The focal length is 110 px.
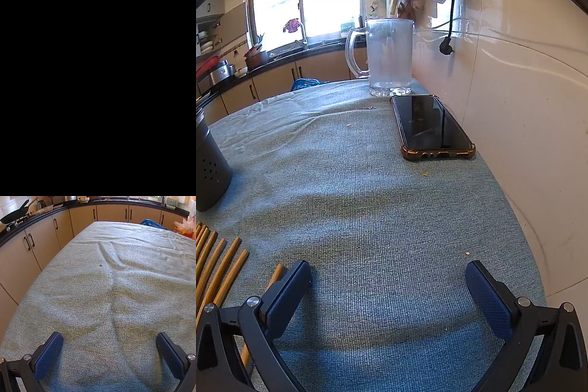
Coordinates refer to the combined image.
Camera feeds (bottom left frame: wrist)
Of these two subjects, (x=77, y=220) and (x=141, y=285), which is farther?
(x=77, y=220)

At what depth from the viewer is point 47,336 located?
0.113m

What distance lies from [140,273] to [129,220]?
1231 mm

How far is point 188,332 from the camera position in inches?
3.82

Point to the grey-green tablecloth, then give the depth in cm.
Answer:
(110, 282), 15.9 cm

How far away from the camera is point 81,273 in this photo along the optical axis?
178 mm

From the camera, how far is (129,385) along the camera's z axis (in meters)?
0.074

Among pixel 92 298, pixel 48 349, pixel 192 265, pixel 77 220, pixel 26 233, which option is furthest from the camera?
pixel 77 220

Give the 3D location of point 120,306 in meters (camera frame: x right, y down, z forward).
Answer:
(0.027, 0.015, 0.131)

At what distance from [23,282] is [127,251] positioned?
84.2cm

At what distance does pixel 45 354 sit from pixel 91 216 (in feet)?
4.702

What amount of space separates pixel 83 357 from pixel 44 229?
1097 millimetres

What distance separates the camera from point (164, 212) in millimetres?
821

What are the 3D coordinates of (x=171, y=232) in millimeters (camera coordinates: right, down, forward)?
(280, -253, 321)

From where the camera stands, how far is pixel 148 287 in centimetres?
14.7

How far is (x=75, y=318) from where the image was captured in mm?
126

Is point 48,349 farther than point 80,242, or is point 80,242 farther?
point 80,242

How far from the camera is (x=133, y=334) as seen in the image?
108 millimetres
